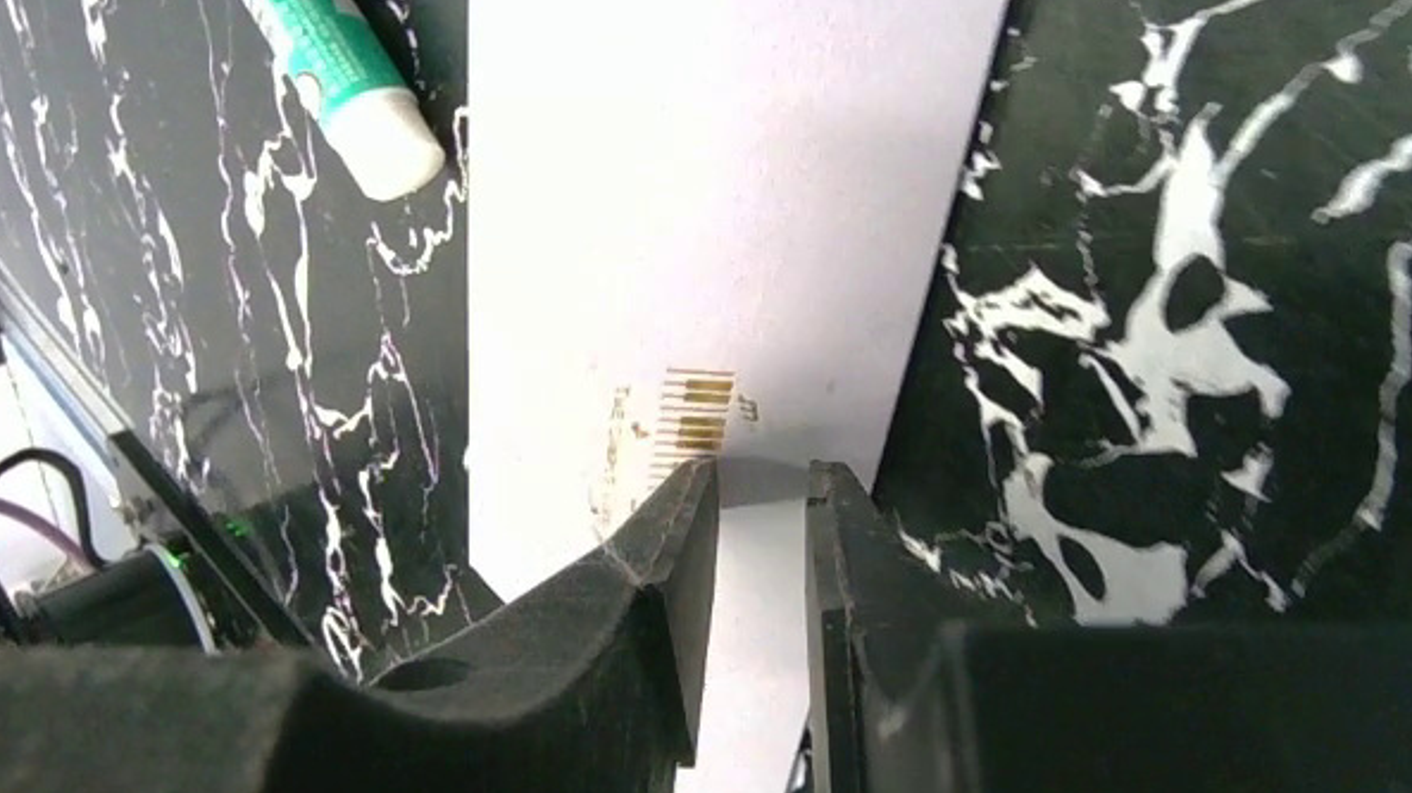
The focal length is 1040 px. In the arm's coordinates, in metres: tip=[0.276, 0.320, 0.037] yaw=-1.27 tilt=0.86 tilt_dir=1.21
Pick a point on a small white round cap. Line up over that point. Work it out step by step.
Small white round cap: pixel (382, 141)
Spot straight below the gripper: (840, 438)
Error right in the image ~ -0.106 m
Error up in the image ~ 0.036 m
Image right, in the arm's axes = (cos(yaw), sin(yaw)) = (cos(-1.27), sin(-1.27)) = (0.296, -0.955)
Image up, in the arm's axes = (-sin(yaw), cos(yaw)) = (0.955, 0.296)
Move = error right * image right + error up * image up = -0.106 * (0.296, -0.955) + 0.036 * (0.955, 0.296) = (0.003, 0.112) m
Goal = tip + move = (0.276, 0.320) + (0.003, 0.112) = (0.279, 0.432) m
Length of the move = sqrt(0.003**2 + 0.112**2) = 0.112 m
Lined up before moving (within 0.02 m)? 0.112 >= 0.02, so no
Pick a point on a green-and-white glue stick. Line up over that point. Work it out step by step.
Green-and-white glue stick: pixel (341, 70)
Spot straight below the gripper: (840, 438)
Error right in the image ~ -0.115 m
Error up in the image ~ 0.049 m
Image right, in the arm's axes = (cos(yaw), sin(yaw)) = (cos(-1.27), sin(-1.27)) = (0.296, -0.955)
Image up, in the arm's axes = (-sin(yaw), cos(yaw)) = (0.955, 0.296)
Move = error right * image right + error up * image up = -0.115 * (0.296, -0.955) + 0.049 * (0.955, 0.296) = (0.013, 0.124) m
Goal = tip + move = (0.276, 0.320) + (0.013, 0.124) = (0.289, 0.444) m
Length of the move = sqrt(0.013**2 + 0.124**2) = 0.125 m
Lined up before moving (within 0.02 m)? 0.125 >= 0.02, so no
